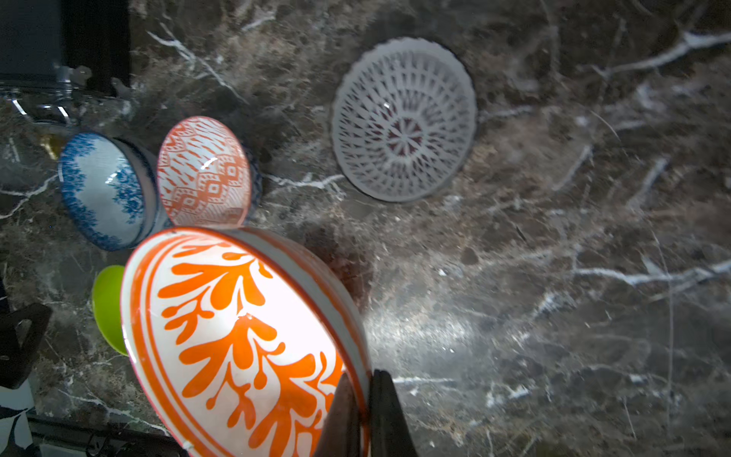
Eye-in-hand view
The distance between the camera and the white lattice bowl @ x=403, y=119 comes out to 0.242 metres.
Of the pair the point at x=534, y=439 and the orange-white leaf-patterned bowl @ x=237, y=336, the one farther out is the point at x=534, y=439.
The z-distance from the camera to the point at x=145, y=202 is 0.261 metres.
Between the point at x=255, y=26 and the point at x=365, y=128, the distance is 0.176 metres.
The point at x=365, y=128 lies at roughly 0.242 metres from the camera.
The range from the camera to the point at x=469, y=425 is 0.277 metres.
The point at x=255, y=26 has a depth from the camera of 0.283 metres.
